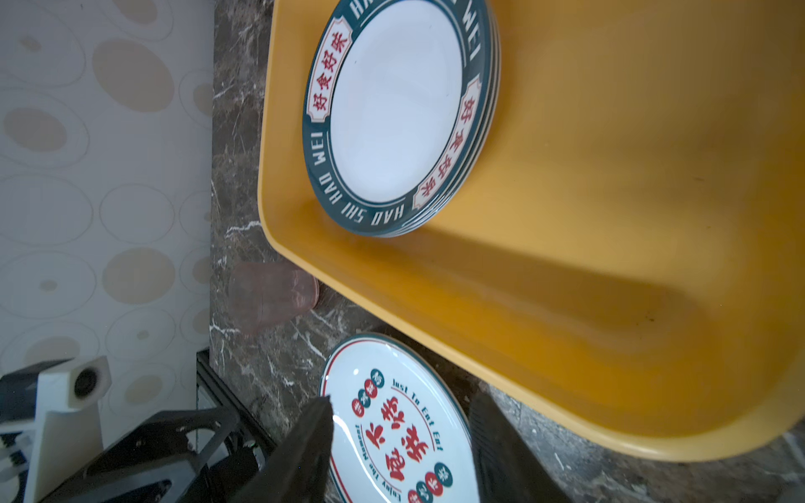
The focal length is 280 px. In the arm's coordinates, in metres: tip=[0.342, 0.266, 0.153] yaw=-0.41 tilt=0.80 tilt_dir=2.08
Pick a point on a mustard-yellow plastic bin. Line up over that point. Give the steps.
Mustard-yellow plastic bin: pixel (602, 278)
Spot straight below the gripper: (496, 339)
Gap right in the picture ≈ 0.047 m
Gap up in the picture ≈ 0.032 m
Picture right, in the arm's axes = (cos(yaw), sin(yaw)) = (cos(-0.41), sin(-0.41)) = (0.917, -0.399)
Picture up, in the arm's axes = (-sin(yaw), cos(yaw)) = (0.399, 0.917)
Move = gap right × picture right + gap up × picture up = 0.047 × (0.917, -0.399) + 0.032 × (0.399, 0.917) = (0.056, 0.011) m
Goal = tip + move = (0.342, 0.266) + (0.056, 0.011) = (0.398, 0.277) m
Length of the move = √(0.056² + 0.011²) = 0.057 m
Already lined up (within 0.02 m)? 0.057 ≥ 0.02, so no
